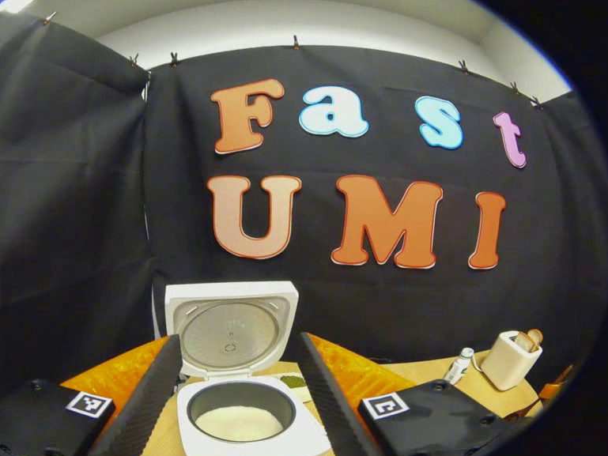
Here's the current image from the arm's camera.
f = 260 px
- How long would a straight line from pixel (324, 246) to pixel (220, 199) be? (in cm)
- 39.4 cm
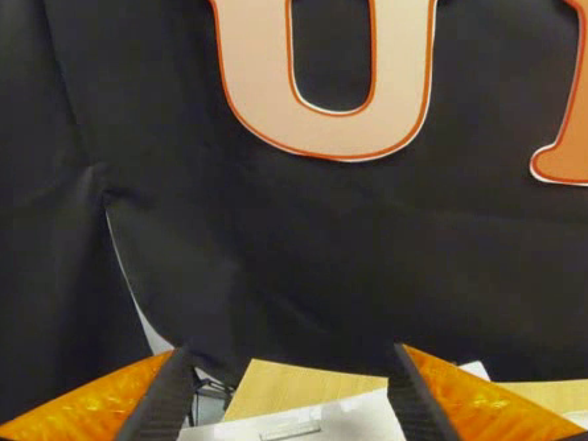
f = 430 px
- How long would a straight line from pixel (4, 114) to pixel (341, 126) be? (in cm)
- 49.0 cm
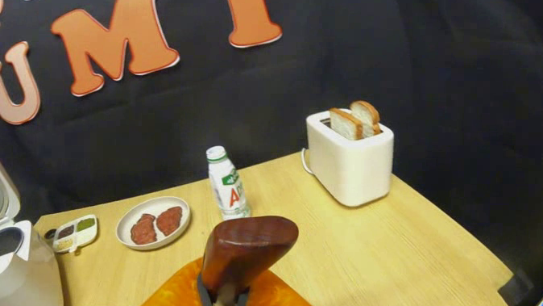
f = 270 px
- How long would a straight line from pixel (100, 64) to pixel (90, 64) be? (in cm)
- 3.6 cm
